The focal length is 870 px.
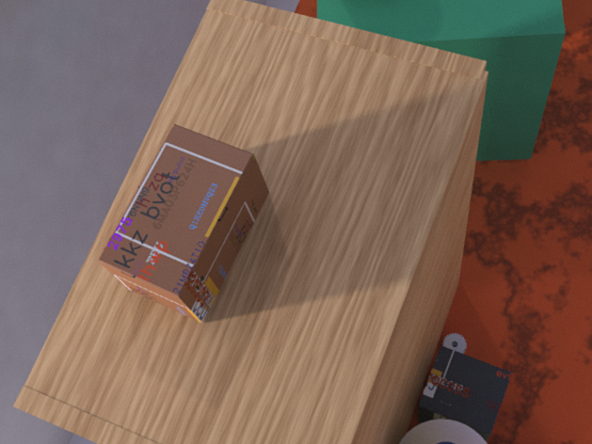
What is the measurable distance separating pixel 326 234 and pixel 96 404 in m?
0.184

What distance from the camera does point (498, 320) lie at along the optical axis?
1.029 metres

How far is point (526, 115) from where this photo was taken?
38.98 inches

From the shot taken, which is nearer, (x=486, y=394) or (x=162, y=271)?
(x=162, y=271)

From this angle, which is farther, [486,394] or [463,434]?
[486,394]

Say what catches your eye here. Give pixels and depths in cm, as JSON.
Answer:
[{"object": "gear", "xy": [456, 341], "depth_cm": 100.5}, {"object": "box", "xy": [186, 222], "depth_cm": 51.8}]

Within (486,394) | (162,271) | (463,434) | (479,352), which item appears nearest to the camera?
(162,271)

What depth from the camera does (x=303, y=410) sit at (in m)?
0.530

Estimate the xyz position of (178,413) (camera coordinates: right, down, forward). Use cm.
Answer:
(-7.4, 12.0, 53.9)

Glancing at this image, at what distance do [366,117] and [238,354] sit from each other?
18.3 centimetres

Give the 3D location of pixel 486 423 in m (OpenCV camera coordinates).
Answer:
(0.190, 0.202, 0.879)

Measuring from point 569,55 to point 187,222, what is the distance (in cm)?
78.1

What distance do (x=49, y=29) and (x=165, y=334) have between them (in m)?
0.820

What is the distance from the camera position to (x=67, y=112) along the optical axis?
1.359 m

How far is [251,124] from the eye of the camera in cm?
60.6

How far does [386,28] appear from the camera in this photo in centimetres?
86.5

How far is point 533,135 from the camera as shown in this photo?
103.7cm

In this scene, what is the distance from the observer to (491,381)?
0.893 metres
